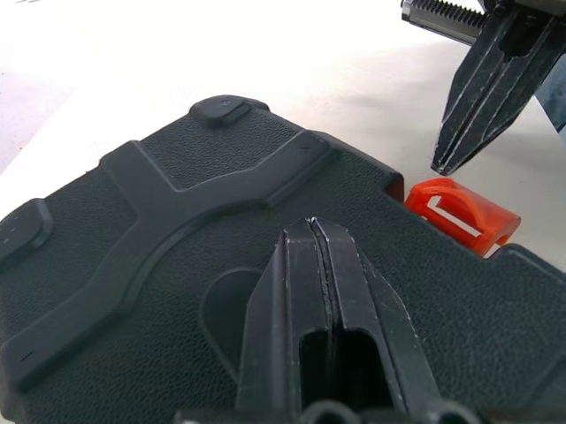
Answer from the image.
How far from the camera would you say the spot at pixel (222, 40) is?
about 30.9 cm

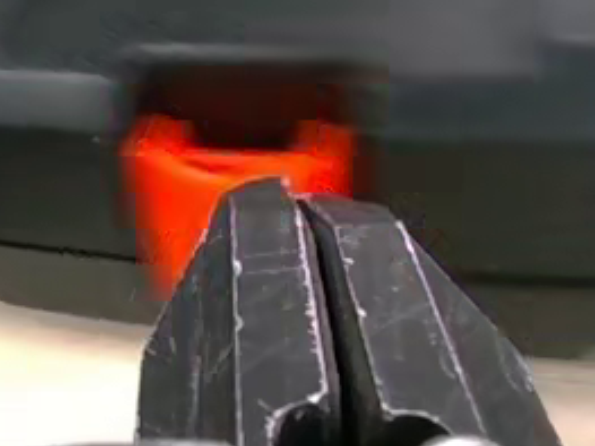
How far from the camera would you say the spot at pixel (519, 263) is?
about 14.8 cm

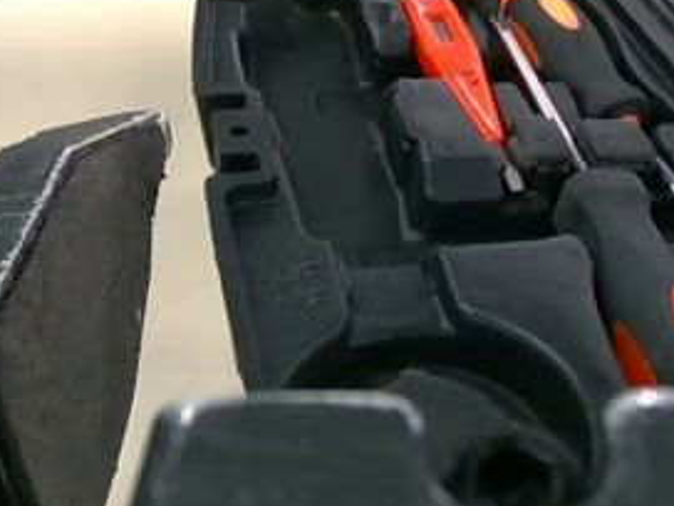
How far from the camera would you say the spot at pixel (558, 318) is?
about 21.1 cm

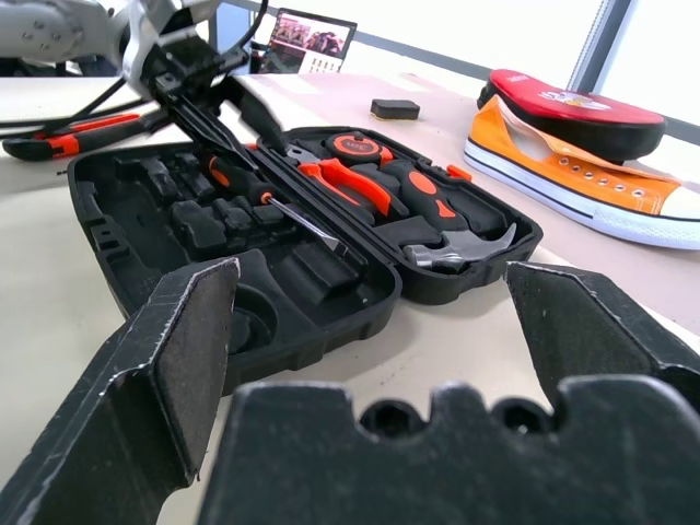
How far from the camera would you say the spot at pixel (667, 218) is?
about 38.1 cm

